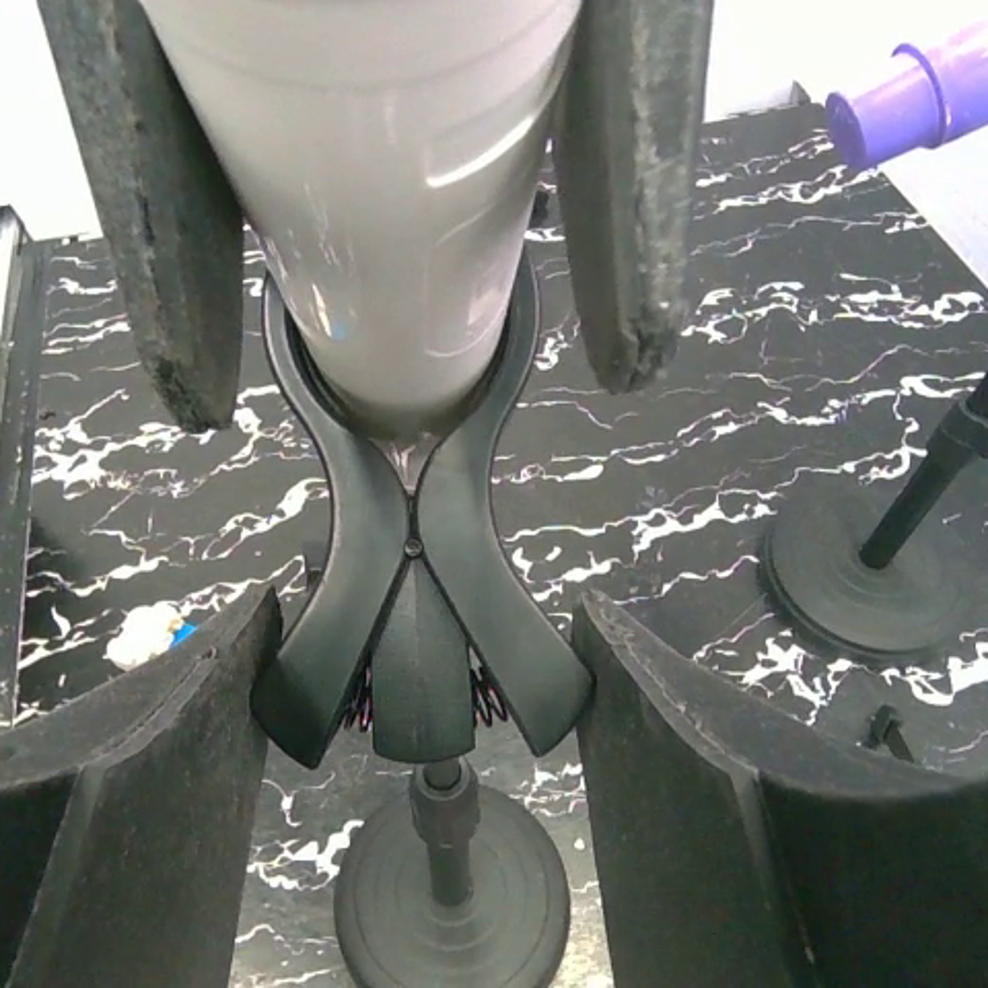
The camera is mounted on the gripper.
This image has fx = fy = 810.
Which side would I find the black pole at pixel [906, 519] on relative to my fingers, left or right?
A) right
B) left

A) right

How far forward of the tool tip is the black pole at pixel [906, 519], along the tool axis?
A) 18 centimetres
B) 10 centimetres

A) 18 centimetres

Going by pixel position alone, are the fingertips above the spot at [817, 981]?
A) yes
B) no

A) yes

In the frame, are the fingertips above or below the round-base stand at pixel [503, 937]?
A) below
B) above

B) above

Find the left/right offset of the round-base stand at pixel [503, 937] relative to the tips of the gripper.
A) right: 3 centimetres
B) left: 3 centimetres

A) right: 3 centimetres

